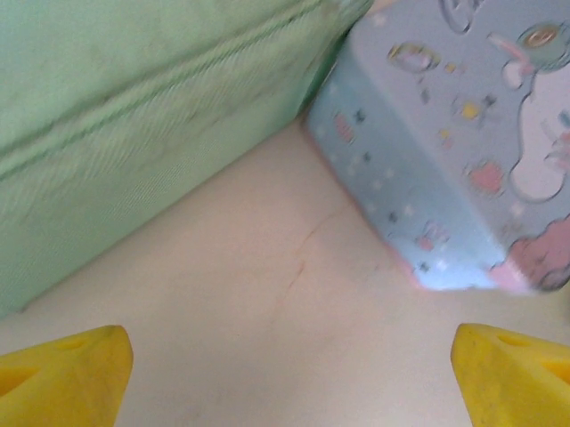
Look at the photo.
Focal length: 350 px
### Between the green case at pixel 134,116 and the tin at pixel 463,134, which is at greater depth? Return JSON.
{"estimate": "tin"}

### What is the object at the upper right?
A decorated pastel tin or box

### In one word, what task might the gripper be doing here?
Grasping

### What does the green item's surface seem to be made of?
Ribbed fabric

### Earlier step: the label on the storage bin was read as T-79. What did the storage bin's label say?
The storage bin's label said T-79.

